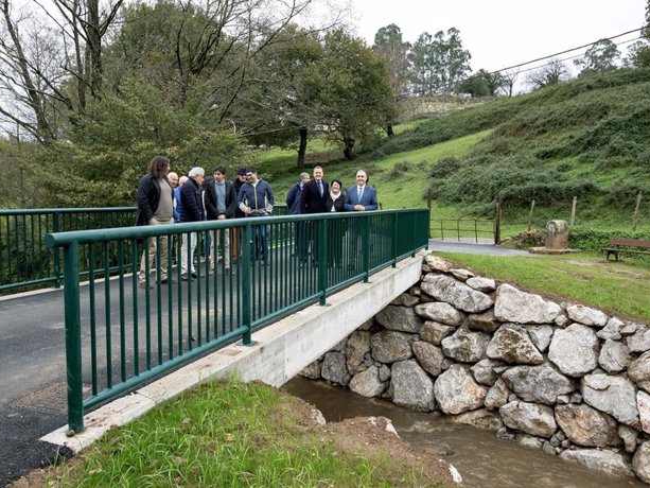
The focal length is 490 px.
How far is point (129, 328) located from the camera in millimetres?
4596

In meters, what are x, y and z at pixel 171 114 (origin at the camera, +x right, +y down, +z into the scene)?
(-4.20, -3.55, 13.27)

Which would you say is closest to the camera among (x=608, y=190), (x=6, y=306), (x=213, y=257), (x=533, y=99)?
(x=213, y=257)

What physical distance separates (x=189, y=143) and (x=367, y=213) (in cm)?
745

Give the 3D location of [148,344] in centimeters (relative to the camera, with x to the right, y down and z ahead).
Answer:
(-114, 65, 314)

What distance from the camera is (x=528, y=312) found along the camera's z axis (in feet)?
32.6

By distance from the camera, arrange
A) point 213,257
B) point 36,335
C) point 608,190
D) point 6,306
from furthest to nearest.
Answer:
point 608,190 → point 6,306 → point 36,335 → point 213,257

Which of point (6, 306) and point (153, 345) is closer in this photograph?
point (153, 345)

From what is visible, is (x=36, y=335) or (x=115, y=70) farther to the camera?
(x=115, y=70)

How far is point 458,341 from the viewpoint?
34.0ft

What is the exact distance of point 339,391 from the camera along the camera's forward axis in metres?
11.1

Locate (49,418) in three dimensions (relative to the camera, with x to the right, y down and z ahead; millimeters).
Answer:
(-1692, 1071, 2966)

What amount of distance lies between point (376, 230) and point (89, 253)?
5.85m

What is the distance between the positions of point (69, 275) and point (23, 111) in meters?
18.8

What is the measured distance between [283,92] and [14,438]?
27.8 m

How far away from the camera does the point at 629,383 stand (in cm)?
860

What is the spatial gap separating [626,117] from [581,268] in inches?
787

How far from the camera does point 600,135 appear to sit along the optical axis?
27590 millimetres

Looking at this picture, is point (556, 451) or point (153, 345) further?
point (556, 451)

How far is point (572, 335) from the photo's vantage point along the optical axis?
30.7 ft

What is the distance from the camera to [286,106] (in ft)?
95.5

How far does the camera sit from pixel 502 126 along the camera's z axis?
35.6m

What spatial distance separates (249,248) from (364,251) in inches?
136
